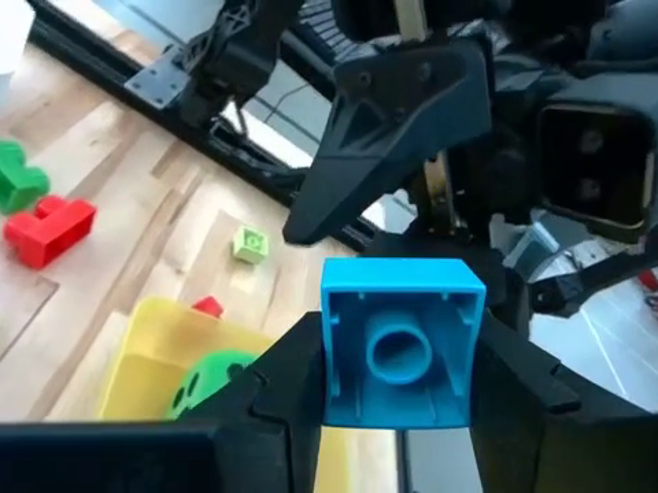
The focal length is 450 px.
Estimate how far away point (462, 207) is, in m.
0.188
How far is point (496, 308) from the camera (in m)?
0.192
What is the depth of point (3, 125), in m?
0.416
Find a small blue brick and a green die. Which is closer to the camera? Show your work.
Small blue brick: at (403, 303), depth ≈ 9.6 cm
Green die: at (221, 364), depth ≈ 31.4 cm
Compare the depths: 9.6 < 31.4
Closer to the camera: small blue brick
